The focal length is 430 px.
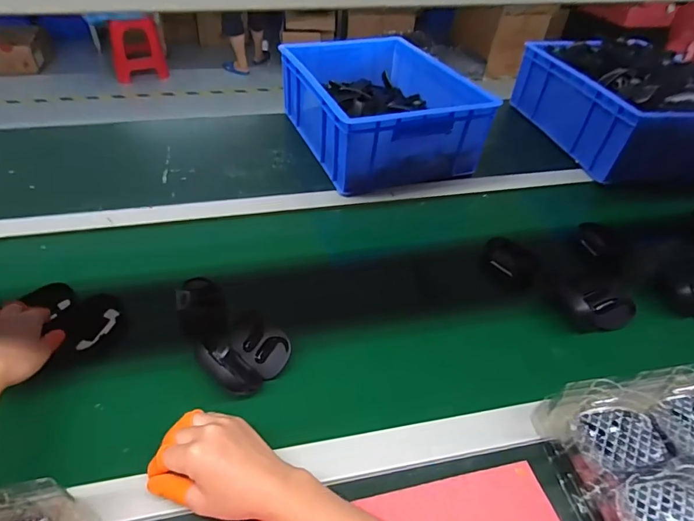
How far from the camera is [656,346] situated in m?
0.655

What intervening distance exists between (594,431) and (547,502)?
8.9cm

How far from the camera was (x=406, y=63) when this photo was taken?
100.6cm

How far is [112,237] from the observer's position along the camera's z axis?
0.670 meters

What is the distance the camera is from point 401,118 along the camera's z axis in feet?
2.333

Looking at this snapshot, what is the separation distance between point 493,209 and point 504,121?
0.428 m

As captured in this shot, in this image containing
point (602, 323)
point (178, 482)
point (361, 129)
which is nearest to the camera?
point (178, 482)

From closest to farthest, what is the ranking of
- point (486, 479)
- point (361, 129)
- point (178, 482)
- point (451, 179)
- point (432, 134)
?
point (178, 482) < point (486, 479) < point (361, 129) < point (432, 134) < point (451, 179)

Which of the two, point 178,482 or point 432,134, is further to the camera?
point 432,134

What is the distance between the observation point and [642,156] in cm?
88.3

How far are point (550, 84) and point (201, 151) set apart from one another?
2.545 ft

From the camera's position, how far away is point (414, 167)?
78.8cm

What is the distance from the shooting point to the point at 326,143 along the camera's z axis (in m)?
0.793

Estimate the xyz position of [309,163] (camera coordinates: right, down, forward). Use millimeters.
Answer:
(-78, -194, 845)

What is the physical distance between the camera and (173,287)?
0.567 meters

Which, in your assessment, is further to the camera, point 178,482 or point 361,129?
point 361,129

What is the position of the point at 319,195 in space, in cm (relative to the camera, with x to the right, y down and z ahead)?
(-5.3, -12.0, 78.1)

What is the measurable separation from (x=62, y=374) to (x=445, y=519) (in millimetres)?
440

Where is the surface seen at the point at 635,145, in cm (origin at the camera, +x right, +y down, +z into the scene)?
(55.5, -22.4, 87.6)

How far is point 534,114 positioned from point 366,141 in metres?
0.550

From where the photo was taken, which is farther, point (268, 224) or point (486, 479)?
point (268, 224)

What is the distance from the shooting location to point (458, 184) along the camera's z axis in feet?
2.723

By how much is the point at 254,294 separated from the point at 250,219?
8.00 inches
